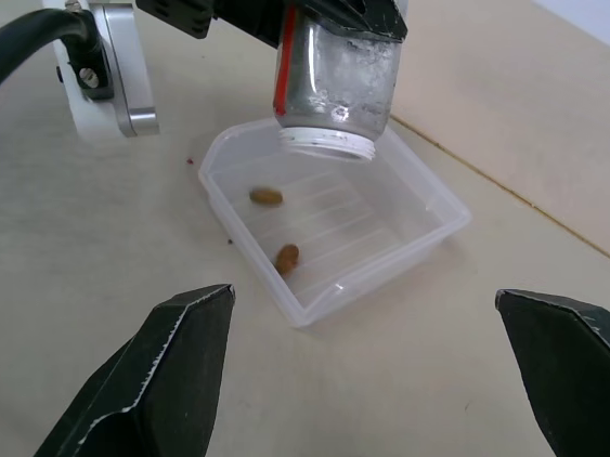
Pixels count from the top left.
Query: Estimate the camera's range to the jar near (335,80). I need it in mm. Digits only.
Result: 154
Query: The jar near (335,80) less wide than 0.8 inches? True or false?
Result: false
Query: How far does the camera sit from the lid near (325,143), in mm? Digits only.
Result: 158
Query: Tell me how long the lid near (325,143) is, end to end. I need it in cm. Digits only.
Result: 3.6
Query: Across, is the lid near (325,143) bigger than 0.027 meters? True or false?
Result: false
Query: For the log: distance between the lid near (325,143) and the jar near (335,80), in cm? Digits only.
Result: 2.3
